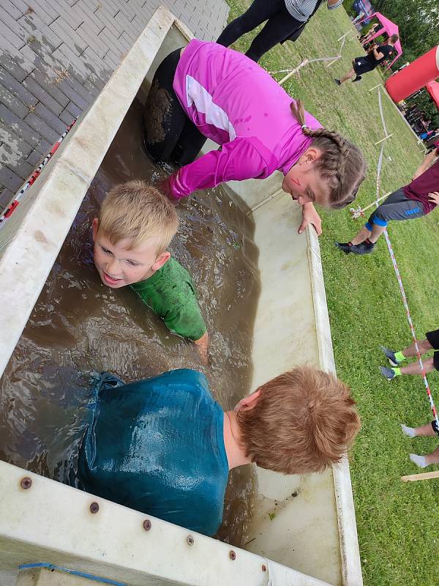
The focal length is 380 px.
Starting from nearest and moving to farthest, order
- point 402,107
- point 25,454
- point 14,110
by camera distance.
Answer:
point 25,454
point 14,110
point 402,107

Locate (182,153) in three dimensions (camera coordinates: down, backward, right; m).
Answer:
(-1.26, -3.41, -0.33)

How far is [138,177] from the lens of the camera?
120 inches

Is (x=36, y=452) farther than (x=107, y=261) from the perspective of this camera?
No

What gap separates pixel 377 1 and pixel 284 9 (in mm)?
33432

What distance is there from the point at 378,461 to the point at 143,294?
11.2 feet

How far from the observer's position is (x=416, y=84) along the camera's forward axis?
11.8 meters

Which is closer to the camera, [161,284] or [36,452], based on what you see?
[36,452]

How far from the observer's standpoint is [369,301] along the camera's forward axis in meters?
5.78

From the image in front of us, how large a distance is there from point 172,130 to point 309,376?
232 centimetres

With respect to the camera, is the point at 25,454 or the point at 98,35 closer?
the point at 25,454

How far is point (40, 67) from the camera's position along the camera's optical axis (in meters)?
3.70

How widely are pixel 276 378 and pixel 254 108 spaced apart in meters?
1.84

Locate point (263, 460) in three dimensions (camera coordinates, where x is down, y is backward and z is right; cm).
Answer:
(82, -184, 21)

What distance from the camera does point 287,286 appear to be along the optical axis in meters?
3.67

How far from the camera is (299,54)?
9023mm

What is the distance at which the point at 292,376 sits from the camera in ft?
6.23

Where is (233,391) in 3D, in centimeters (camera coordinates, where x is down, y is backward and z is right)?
(80, -307, 11)

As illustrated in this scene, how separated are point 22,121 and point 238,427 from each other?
3125 mm

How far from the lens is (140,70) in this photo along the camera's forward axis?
249cm

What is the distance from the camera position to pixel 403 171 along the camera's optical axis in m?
11.6

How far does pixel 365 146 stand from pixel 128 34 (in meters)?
7.37

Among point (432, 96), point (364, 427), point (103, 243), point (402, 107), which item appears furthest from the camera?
point (402, 107)
